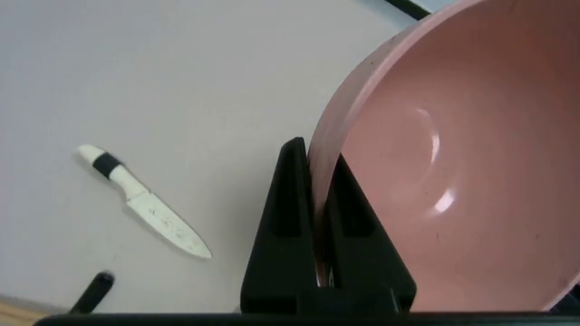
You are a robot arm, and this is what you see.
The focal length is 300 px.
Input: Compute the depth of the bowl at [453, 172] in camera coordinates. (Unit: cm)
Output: 15.6 cm
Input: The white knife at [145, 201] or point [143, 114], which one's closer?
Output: the white knife at [145, 201]
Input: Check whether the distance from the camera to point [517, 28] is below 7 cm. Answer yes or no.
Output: no
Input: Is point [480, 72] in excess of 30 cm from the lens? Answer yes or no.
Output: no
